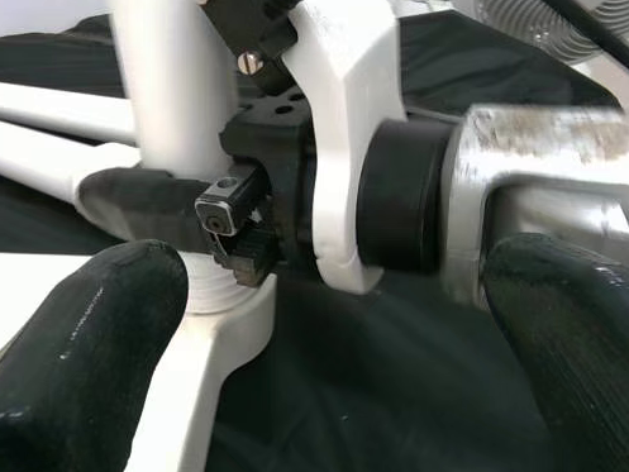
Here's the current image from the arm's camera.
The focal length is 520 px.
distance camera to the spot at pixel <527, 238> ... 94 mm
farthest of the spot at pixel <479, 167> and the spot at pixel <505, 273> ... the spot at pixel <479, 167>
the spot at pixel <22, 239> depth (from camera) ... 258 mm
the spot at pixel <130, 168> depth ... 193 mm
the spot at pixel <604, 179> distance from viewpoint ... 119 mm
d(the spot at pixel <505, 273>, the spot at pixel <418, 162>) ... 49 mm
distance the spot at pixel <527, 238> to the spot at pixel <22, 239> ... 250 mm
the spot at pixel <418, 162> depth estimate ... 135 mm
